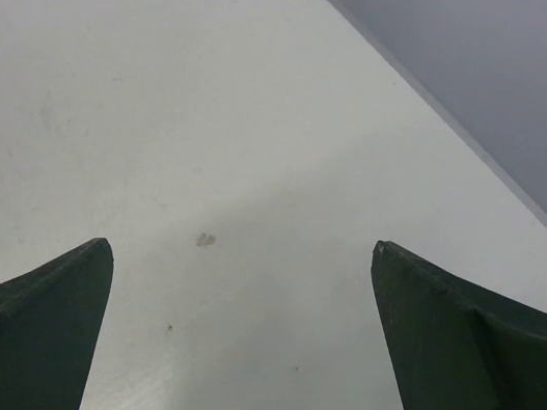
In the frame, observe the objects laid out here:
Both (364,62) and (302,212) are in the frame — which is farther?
(364,62)

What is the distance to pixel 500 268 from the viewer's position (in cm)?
26.3

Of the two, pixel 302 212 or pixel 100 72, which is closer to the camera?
pixel 302 212

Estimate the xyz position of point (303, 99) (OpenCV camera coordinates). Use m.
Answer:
(0.021, -0.074, 0.316)

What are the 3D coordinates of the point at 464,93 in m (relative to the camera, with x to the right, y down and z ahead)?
(0.134, -0.078, 0.320)

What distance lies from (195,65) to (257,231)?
0.461 feet

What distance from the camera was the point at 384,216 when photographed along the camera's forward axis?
276 millimetres

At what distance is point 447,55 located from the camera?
0.319m

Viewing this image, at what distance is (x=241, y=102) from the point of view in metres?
0.311

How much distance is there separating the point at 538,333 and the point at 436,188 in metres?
0.221

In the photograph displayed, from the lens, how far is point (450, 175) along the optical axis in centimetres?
29.2

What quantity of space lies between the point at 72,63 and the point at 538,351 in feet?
1.107

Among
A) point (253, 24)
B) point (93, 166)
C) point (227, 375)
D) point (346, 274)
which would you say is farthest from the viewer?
point (253, 24)

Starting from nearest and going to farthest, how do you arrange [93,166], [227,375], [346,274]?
1. [227,375]
2. [346,274]
3. [93,166]

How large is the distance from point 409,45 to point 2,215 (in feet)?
1.013

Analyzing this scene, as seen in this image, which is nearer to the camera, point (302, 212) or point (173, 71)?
point (302, 212)

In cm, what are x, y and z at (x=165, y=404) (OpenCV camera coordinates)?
(-5.3, 9.7, 21.9)

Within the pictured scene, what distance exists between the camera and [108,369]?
22.5 centimetres

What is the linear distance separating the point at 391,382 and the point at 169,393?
0.111 m

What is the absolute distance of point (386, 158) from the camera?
11.64 inches

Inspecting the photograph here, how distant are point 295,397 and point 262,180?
0.126 meters

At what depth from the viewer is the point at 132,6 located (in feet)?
1.153

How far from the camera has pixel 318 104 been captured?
314mm
